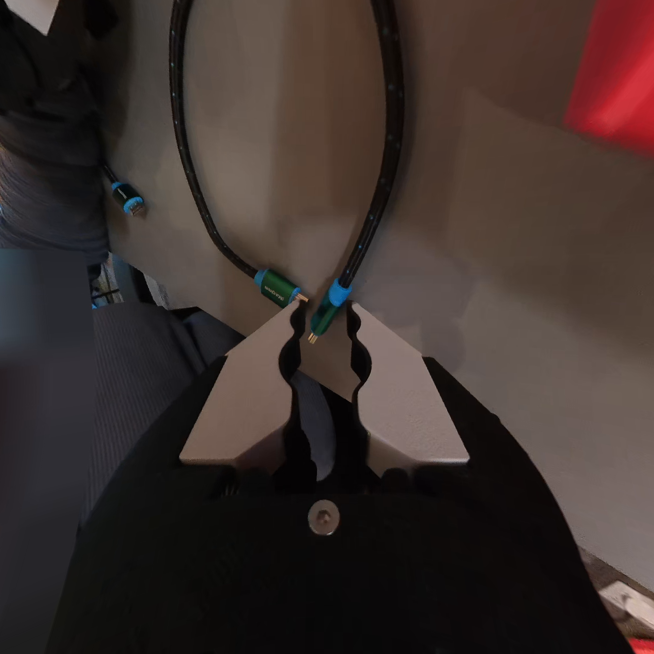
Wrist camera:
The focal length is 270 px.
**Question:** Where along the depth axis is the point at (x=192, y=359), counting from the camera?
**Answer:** 31.9 centimetres

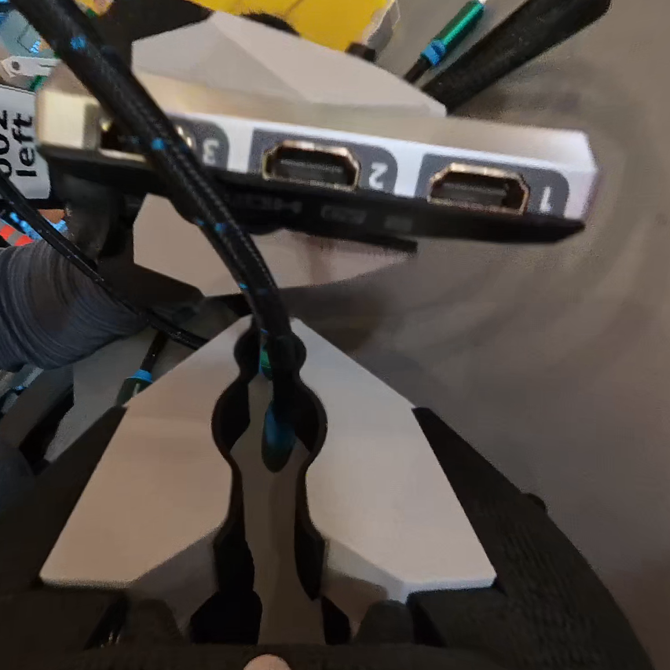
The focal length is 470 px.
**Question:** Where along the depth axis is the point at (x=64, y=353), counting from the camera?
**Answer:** 34.8 centimetres

